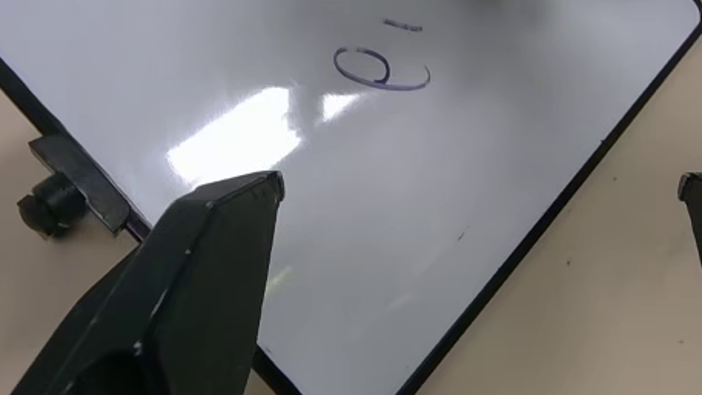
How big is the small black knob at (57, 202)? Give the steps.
Physical span ≈ 1.5 cm
Edges: (32, 228), (74, 185)
Span in pixels = √((74 - 32)² + (228 - 185)²) = 60 px
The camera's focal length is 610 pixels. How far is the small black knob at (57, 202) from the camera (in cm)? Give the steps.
Depth = focal length · physical span / span in pixels = 610 · 1.5 / 60 = 15.2 cm
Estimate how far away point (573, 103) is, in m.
0.258
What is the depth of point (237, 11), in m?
0.198
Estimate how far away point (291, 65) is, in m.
0.202
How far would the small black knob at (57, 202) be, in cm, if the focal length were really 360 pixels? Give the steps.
Depth = focal length · physical span / span in pixels = 360 · 1.5 / 60 = 9.0 cm
